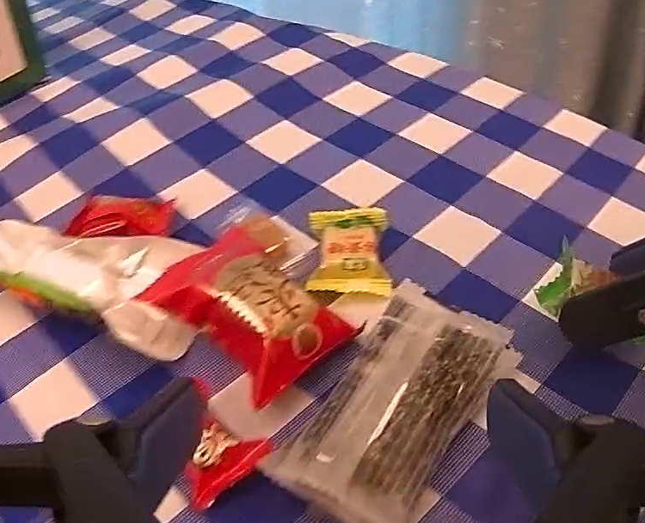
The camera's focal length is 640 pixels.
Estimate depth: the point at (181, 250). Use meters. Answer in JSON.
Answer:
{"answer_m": 0.238}
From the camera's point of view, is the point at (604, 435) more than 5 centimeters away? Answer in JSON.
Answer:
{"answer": true}
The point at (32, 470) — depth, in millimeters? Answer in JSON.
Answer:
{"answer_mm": 85}
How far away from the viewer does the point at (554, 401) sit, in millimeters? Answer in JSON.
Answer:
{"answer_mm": 206}
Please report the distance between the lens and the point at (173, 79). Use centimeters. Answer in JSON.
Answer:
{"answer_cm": 37.4}
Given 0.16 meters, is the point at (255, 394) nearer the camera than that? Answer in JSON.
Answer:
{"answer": false}
